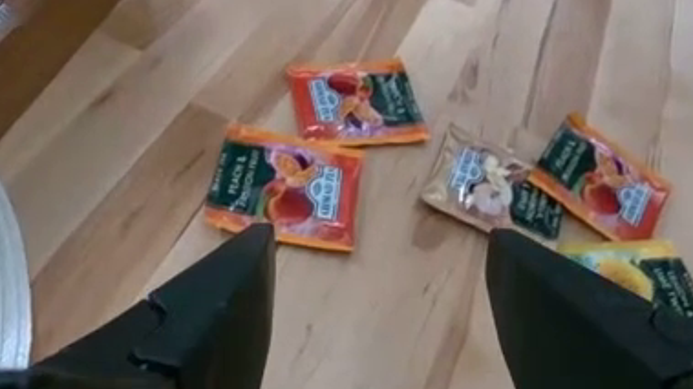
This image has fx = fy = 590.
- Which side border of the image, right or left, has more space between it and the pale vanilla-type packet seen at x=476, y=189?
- left
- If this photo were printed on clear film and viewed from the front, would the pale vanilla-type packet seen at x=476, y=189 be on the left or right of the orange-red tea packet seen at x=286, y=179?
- right
